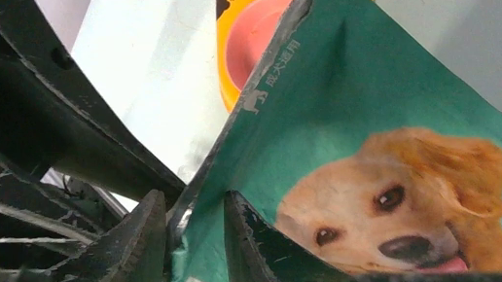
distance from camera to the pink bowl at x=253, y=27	20.9 inches
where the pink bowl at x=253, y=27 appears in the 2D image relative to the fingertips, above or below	above
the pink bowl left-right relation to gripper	right
